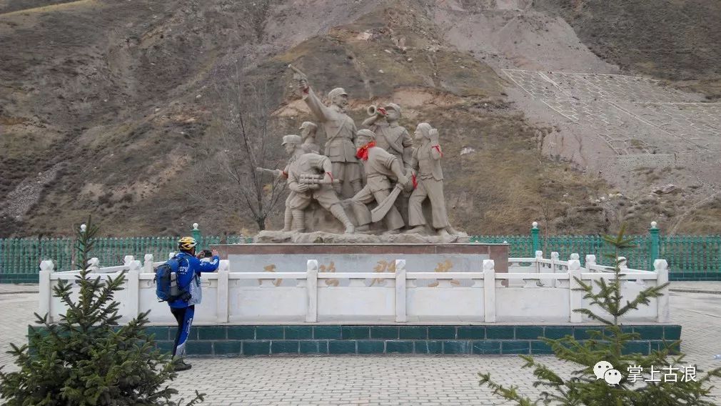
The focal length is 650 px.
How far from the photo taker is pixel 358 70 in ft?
163

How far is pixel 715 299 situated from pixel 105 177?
34.8 metres

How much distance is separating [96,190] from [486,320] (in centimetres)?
3541

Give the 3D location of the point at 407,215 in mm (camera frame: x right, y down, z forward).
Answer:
(865, 228, 11805)

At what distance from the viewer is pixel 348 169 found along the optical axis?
12117 mm

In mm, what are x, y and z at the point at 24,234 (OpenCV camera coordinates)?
(-18608, 1760, 35875)

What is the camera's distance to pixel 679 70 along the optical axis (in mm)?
61375

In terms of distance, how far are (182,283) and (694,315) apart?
931cm

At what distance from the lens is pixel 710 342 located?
29.8ft

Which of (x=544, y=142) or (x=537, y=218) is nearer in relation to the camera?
(x=537, y=218)

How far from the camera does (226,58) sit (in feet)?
202

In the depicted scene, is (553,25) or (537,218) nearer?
(537,218)

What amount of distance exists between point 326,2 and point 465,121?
112ft

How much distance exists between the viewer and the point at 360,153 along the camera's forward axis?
11.7 m

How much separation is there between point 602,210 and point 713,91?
96.2 feet

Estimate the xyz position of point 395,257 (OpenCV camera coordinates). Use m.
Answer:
(0.56, 0.88, 10.45)

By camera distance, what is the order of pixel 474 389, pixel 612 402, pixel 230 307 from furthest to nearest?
pixel 230 307, pixel 474 389, pixel 612 402

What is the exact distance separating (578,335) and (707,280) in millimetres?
14455

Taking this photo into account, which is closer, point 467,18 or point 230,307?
point 230,307

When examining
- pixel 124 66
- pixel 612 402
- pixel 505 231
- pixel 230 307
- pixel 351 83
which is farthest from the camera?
pixel 124 66

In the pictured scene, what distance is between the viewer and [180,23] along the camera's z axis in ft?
222

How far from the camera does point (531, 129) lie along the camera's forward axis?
4319cm

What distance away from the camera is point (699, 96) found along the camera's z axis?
54.4 meters
